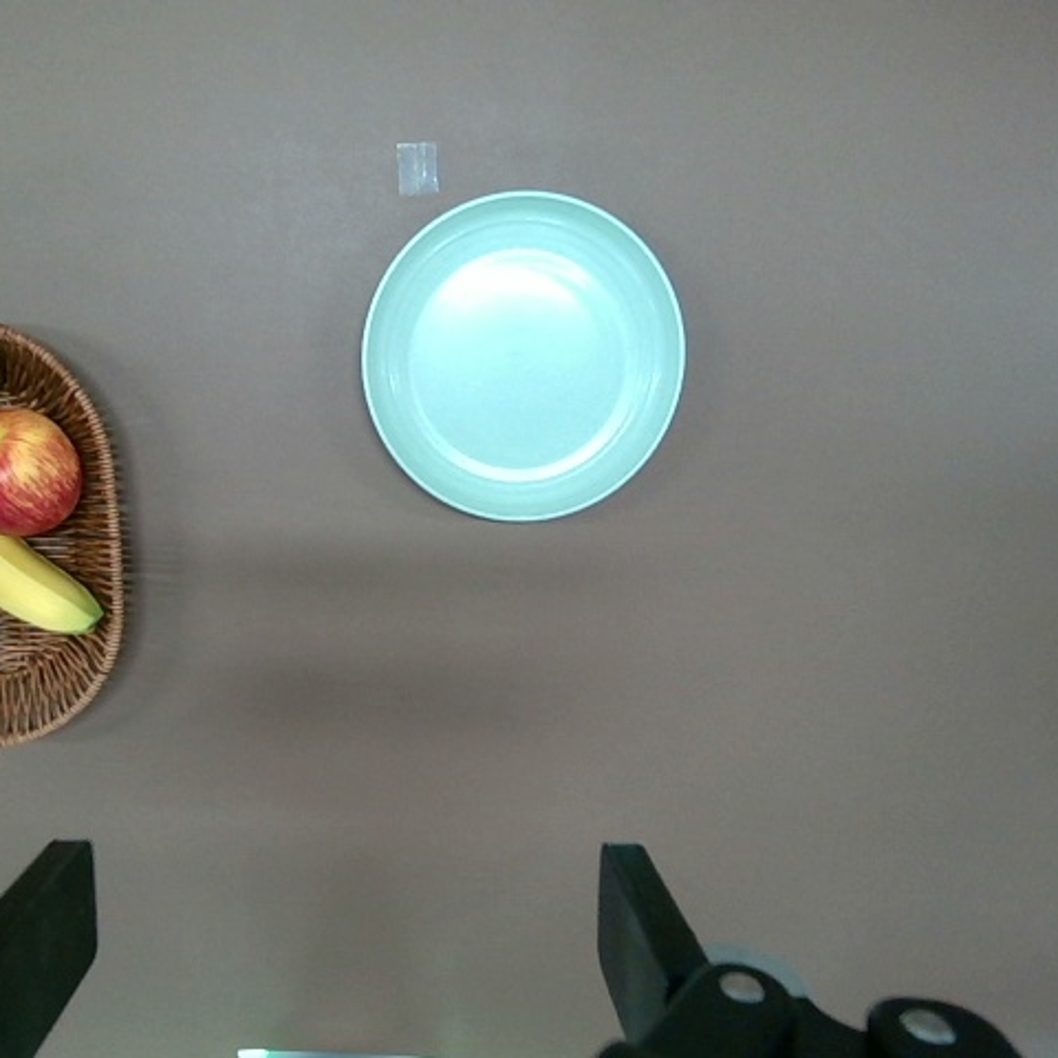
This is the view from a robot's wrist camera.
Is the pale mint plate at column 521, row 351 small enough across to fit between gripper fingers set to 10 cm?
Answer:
No
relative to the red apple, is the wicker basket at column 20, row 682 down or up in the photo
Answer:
down
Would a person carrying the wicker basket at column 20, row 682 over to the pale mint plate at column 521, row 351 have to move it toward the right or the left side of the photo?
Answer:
right
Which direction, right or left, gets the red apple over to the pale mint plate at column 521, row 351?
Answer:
right
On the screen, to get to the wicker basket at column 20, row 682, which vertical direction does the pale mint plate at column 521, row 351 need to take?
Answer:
down
